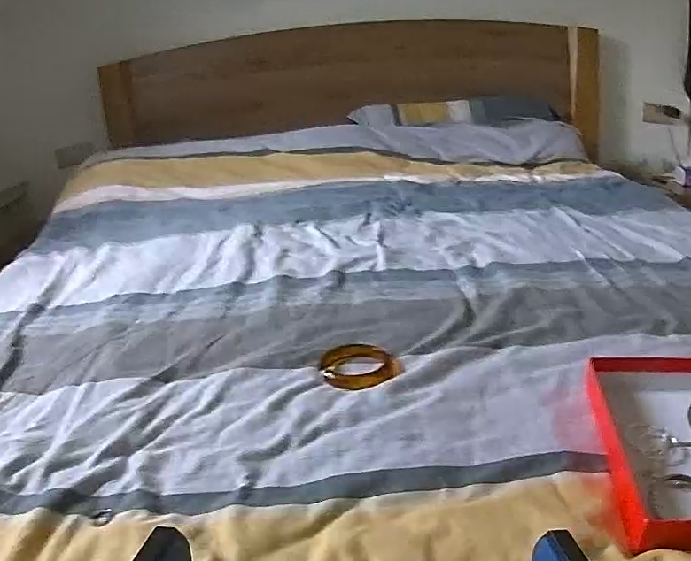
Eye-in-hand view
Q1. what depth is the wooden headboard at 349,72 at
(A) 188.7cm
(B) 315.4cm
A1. (A)

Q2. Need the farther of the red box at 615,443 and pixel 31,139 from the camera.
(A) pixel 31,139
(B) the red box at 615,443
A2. (A)

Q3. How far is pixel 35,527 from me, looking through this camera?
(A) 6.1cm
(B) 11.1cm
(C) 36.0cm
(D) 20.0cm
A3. (C)

